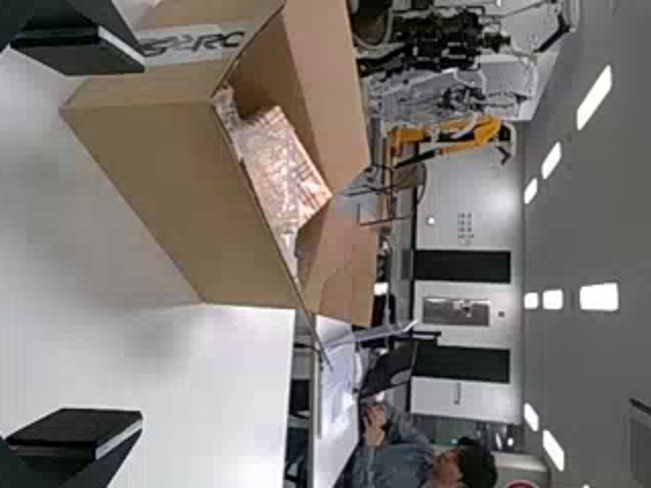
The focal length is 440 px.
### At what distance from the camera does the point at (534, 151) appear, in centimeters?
It's 804.0 centimeters away.

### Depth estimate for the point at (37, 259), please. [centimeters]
28.8 centimeters from the camera.

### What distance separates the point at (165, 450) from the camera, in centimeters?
I'd say 43.2 centimeters.

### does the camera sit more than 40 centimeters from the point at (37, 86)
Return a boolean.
false

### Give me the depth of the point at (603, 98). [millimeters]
The depth is 4772 millimeters.

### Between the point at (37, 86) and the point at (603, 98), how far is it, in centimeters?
The distance is about 582.8 centimeters.

